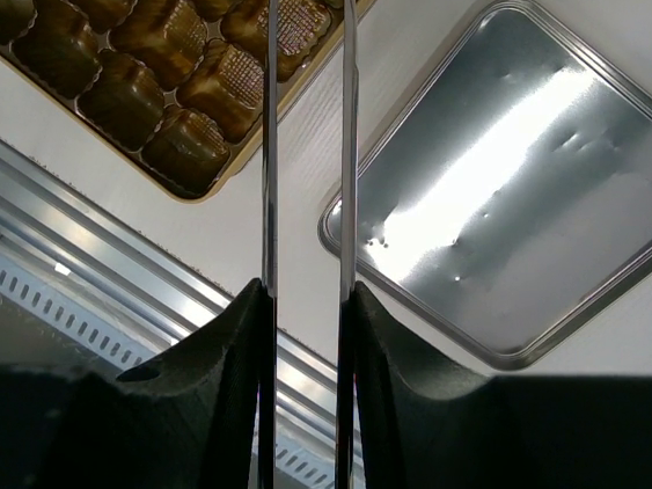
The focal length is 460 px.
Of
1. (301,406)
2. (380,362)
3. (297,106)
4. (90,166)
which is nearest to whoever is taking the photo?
(380,362)

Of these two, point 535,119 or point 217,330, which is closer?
point 217,330

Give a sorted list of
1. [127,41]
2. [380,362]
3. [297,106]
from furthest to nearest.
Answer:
[297,106]
[127,41]
[380,362]

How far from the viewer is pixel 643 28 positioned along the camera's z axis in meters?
0.24

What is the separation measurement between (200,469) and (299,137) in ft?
0.81

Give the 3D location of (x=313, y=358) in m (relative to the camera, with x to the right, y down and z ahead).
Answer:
(-0.010, 0.091, 0.363)

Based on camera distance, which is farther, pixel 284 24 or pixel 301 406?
pixel 301 406

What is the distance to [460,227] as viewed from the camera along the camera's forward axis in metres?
0.30

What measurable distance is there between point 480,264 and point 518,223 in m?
0.04

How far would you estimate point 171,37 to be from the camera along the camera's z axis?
0.810 feet

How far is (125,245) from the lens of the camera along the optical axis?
1.119 ft

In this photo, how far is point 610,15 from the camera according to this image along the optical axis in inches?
9.29

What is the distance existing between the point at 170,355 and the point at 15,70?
233 mm

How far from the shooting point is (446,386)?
71 mm

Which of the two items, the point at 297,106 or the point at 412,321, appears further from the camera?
the point at 412,321

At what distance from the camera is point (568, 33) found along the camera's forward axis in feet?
0.79

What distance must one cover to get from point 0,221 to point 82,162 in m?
0.10

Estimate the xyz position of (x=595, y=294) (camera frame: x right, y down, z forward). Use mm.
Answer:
(181, 34, 306)

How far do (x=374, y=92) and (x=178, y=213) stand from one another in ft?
0.53

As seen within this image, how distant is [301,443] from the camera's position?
0.40m

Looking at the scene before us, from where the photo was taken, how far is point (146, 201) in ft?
1.06

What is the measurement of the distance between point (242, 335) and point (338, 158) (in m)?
0.21

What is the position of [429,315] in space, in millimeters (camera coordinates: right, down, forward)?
(74, 51, 326)
